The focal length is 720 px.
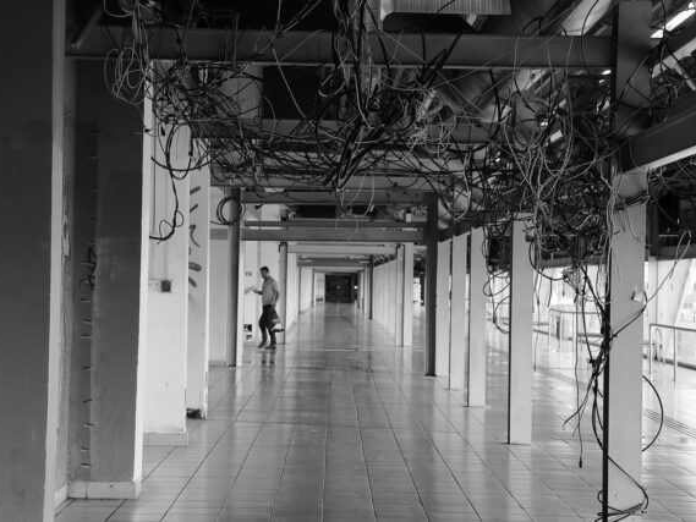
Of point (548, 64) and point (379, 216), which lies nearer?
point (548, 64)

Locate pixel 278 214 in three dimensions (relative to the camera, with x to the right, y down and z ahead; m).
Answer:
(-1.68, -1.12, 17.27)

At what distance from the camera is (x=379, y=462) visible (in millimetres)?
5470

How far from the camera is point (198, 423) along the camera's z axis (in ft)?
22.4

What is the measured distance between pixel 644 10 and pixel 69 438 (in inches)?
159

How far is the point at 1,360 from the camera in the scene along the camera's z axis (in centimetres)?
319

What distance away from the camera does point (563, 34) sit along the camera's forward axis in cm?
409

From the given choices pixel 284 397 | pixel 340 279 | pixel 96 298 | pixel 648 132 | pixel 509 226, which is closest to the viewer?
pixel 648 132

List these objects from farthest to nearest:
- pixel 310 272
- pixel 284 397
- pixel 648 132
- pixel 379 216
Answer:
pixel 310 272
pixel 379 216
pixel 284 397
pixel 648 132

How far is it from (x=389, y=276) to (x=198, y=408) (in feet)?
43.0

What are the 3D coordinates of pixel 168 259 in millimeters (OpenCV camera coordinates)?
(-1477, -10, 5873)

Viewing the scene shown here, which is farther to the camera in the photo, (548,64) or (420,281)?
(420,281)

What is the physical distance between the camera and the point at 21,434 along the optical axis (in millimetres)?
3177

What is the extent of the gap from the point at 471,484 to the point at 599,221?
200 centimetres

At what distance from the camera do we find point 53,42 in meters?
3.24

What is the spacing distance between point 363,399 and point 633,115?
218 inches

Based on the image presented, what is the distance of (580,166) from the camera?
3973 millimetres

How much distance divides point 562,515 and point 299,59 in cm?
306

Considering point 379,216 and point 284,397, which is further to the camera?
point 379,216

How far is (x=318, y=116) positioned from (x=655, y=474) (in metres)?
3.71

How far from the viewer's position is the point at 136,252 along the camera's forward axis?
14.4ft

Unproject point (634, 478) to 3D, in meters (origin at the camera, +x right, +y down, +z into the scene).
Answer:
(1.48, 1.13, 3.75)

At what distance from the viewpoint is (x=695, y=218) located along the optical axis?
1094cm
